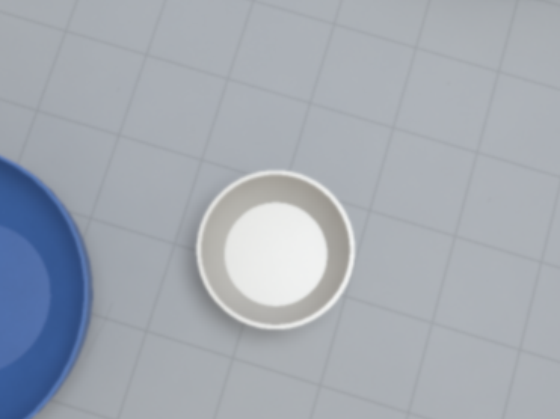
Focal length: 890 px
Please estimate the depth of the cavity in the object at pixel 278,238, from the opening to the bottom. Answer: 1.5 inches.
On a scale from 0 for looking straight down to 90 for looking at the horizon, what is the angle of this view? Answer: 5°.
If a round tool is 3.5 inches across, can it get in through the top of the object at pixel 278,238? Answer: No.
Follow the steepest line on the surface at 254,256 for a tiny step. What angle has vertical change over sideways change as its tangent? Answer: 0°.
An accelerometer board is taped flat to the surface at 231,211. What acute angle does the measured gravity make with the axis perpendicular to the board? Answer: 78°.
